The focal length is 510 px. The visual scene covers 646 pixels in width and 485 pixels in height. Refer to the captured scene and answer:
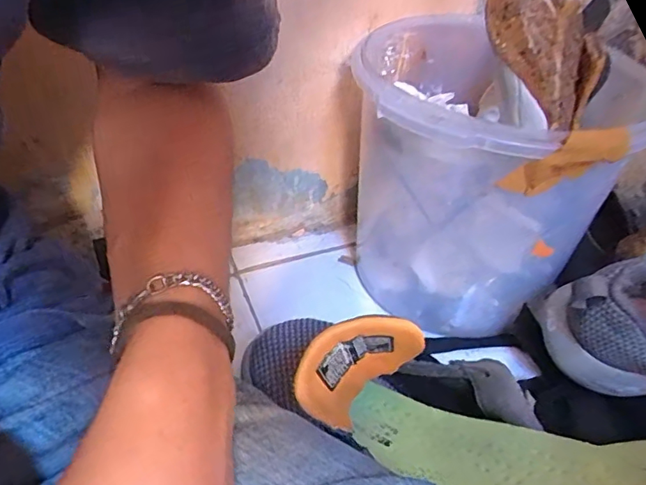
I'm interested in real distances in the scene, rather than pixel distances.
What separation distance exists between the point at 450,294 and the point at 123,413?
366 millimetres

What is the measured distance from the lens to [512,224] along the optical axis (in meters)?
0.452

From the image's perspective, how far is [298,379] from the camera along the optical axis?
27.8cm

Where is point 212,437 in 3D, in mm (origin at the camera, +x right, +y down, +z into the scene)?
(-37, 66, 174)

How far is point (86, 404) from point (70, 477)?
8.9cm

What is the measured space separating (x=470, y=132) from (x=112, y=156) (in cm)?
21.9

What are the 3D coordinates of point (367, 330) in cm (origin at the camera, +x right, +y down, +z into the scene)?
(2.5, 4.9, 28.8)

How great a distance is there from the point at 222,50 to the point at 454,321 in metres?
0.331

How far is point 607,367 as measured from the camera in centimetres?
38.2

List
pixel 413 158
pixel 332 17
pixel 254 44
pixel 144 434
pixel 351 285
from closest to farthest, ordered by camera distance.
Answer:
pixel 144 434, pixel 254 44, pixel 413 158, pixel 332 17, pixel 351 285

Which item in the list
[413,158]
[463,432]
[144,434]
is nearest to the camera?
[144,434]

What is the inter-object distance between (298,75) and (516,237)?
25.6 centimetres

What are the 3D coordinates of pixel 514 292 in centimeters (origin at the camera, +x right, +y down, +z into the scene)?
(17.7, 4.6, 47.0)

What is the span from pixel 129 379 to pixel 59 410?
87 millimetres

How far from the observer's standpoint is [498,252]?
0.460 metres

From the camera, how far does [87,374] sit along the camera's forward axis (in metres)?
0.255

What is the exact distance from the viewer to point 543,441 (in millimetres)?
305

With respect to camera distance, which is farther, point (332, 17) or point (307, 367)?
point (332, 17)

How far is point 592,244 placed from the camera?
50.7 centimetres

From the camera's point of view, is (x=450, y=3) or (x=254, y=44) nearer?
(x=254, y=44)

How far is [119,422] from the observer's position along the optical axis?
6.34 inches

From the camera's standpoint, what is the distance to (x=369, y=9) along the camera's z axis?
1.586 feet
